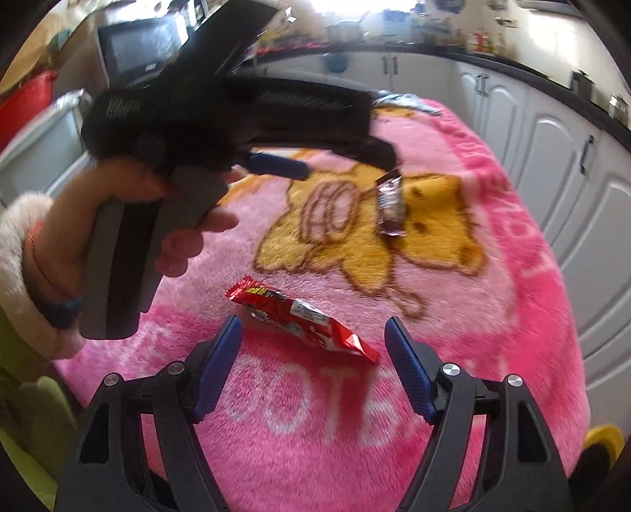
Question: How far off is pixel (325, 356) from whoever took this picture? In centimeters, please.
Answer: 14.7 centimeters

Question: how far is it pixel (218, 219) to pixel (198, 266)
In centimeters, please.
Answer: 11.9 centimeters

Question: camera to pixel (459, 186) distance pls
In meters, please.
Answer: 0.226 meters

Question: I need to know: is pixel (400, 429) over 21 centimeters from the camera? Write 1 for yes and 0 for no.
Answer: 0

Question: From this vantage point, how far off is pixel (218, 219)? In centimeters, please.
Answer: 11.5 centimeters

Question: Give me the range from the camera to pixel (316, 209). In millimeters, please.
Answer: 242 millimeters

